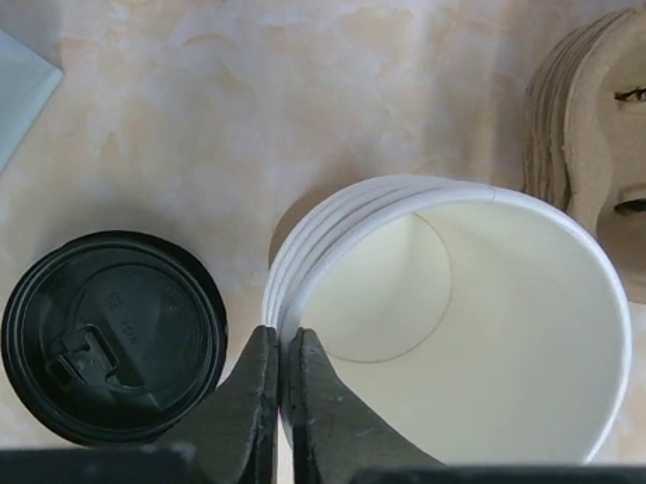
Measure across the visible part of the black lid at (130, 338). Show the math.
True size ~ 9.2 cm
Edges: (2, 338), (225, 338)
Size in the image = 225 - 2 = 223 px
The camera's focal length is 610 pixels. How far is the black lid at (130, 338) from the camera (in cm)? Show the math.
Distance from the camera = focal length * true size / size in the image = 610 * 9.2 / 223 = 25.2 cm
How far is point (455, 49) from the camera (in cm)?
27.1
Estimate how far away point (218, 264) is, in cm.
28.9
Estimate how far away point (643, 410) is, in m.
0.315
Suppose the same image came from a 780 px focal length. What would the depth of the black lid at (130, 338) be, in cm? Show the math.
Distance from the camera = focal length * true size / size in the image = 780 * 9.2 / 223 = 32.2 cm
